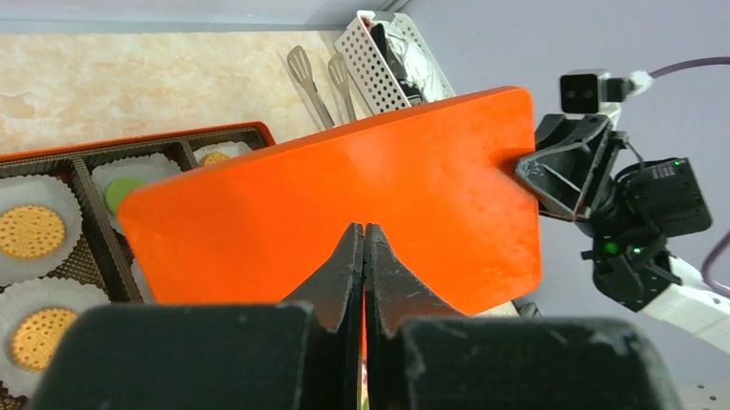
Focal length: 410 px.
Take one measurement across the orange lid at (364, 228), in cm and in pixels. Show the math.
True size ~ 30.0 cm
Edges: (147, 278), (526, 192)
Apparent size = sqrt((526 - 147)**2 + (278 - 192)**2) = 389 px
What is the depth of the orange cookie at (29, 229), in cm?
36.4
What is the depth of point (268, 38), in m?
0.69
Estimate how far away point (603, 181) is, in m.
0.37
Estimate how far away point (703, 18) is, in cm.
63.5
